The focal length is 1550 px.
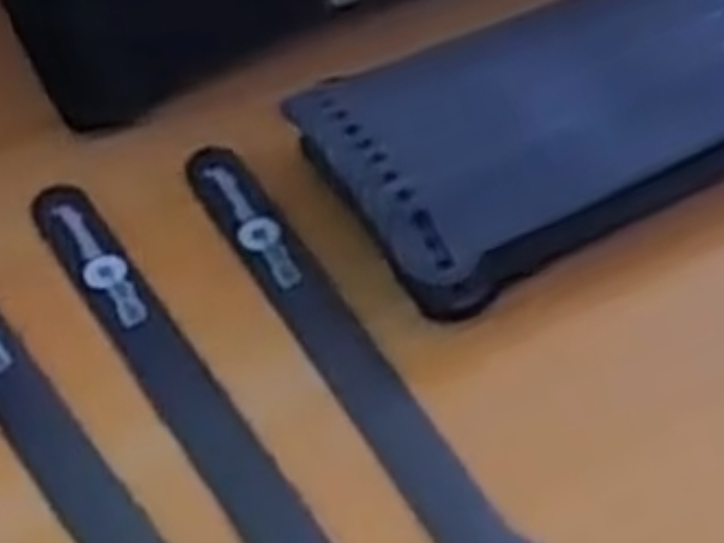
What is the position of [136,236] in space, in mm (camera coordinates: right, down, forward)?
(-76, -12, 525)

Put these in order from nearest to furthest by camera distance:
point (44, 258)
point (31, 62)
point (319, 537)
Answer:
point (319, 537)
point (44, 258)
point (31, 62)

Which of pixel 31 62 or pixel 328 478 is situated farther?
pixel 31 62

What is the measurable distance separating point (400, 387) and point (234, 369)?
2.07 inches

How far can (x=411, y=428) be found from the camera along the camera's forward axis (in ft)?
1.514

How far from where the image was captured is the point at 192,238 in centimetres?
52.2

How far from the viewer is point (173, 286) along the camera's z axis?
50.9cm

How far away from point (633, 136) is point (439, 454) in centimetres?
11.7

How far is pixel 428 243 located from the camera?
471mm

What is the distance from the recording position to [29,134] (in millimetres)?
571

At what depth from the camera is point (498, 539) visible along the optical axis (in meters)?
0.433

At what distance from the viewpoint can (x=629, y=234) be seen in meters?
0.519

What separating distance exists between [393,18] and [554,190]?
14.9cm

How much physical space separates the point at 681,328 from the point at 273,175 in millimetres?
151

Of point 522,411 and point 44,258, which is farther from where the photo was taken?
point 44,258

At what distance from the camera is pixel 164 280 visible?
1.676ft

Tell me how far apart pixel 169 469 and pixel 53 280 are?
0.090 m

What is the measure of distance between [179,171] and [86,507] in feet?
0.462

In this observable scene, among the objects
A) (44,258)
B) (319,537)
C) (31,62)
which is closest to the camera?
(319,537)

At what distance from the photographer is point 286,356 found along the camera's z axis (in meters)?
0.484

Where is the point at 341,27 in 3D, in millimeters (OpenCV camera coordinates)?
(-8, -94, 593)

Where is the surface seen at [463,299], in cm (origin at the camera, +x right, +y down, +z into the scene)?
(3.2, 0.9, 48.4)
